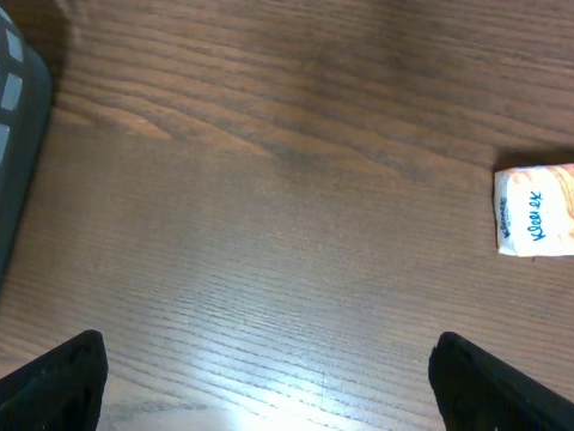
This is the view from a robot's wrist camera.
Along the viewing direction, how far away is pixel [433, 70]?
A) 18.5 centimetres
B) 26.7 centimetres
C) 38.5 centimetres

B

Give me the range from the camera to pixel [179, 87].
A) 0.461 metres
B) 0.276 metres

B

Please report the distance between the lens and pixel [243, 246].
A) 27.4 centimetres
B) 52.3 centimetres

A

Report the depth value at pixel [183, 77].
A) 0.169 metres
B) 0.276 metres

B

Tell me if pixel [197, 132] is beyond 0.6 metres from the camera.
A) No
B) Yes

A

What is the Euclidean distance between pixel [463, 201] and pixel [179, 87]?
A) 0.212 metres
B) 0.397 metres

A

